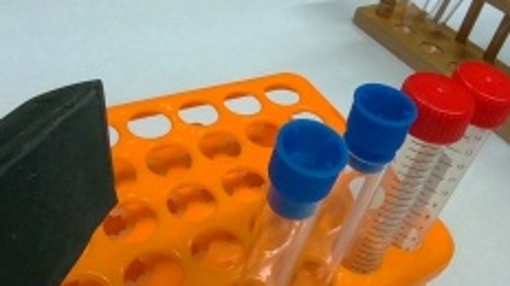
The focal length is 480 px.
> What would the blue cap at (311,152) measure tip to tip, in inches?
0.9
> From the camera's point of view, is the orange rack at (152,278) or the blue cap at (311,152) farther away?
orange rack
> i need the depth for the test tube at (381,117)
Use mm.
119
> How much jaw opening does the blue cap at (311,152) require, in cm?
1.4
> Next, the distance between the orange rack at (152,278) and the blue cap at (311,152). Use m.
0.085
